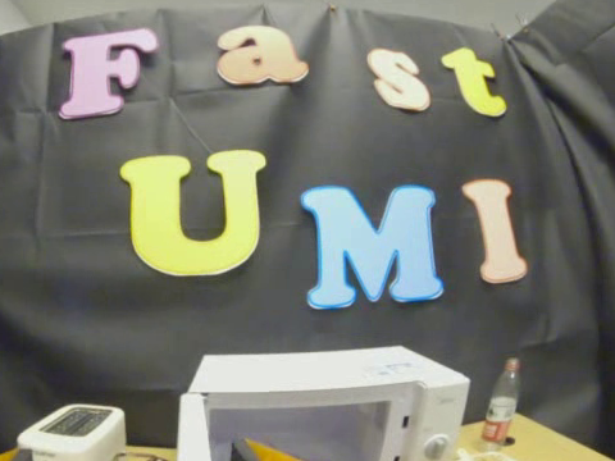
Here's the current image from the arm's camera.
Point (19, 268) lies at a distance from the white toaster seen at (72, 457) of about 23.0 in.
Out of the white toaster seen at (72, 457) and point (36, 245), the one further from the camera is point (36, 245).
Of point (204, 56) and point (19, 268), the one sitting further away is point (204, 56).
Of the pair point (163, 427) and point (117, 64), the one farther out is point (117, 64).
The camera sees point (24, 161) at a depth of 34.6 in.
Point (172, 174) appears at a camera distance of 37.7 in.
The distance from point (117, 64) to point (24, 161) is 17.6 in.
